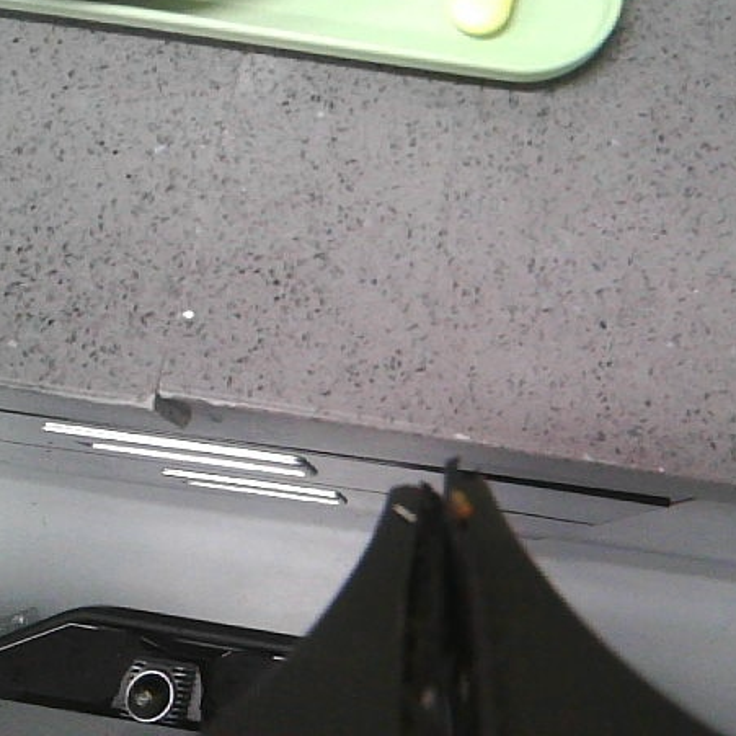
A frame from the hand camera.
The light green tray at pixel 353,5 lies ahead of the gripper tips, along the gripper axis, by 216mm.
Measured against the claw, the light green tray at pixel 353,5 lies left.
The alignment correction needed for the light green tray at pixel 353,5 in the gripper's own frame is 31mm to the left and 77mm up.
